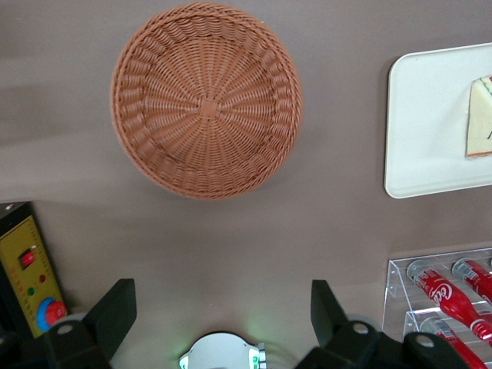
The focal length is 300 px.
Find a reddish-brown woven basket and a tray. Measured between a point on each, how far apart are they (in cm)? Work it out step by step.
Reddish-brown woven basket: pixel (207, 100), depth ~ 49.4 cm
Tray: pixel (427, 163), depth ~ 57.7 cm
Gap across the image ~ 42.7 cm
Depth gap = 57.7 - 49.4 = 8.3 cm
Straight-line distance = sqrt(gap across the image**2 + depth gap**2) = sqrt(42.7**2 + 8.3**2) = 43.5 cm
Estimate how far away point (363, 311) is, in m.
0.699
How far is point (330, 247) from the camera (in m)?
0.629
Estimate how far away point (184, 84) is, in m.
0.484
